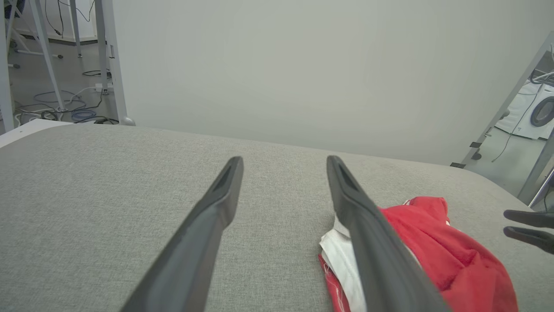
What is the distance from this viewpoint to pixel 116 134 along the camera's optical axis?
379 millimetres

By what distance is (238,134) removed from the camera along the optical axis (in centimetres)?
69.6

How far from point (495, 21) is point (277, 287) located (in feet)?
2.699

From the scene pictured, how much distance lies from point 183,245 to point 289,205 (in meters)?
0.240

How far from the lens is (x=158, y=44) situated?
0.556 meters

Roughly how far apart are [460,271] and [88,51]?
9.726 ft

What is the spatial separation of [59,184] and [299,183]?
31.8cm

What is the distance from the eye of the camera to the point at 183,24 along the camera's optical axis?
1.744 ft

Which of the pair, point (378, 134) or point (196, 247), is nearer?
point (196, 247)

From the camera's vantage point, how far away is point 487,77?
0.602 m

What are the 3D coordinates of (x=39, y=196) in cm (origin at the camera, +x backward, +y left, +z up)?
(-23.0, 27.3, -5.6)

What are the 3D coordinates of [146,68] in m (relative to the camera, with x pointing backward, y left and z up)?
(-0.587, 0.364, 0.226)

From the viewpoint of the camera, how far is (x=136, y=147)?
0.347 m

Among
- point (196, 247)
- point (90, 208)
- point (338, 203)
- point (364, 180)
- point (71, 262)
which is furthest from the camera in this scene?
point (364, 180)

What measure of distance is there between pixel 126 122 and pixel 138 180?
500mm

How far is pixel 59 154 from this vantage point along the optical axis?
302mm

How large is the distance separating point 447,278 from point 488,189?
0.477 m

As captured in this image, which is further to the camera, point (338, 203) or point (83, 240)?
point (83, 240)

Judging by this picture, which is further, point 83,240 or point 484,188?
point 484,188

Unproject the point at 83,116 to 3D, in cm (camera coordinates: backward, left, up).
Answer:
(-106.8, 100.2, 16.9)

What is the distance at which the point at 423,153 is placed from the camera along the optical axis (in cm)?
73.8

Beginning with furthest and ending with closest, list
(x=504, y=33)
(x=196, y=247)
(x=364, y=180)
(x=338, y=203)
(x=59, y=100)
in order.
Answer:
(x=59, y=100) → (x=504, y=33) → (x=364, y=180) → (x=338, y=203) → (x=196, y=247)

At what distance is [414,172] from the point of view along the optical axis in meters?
0.478
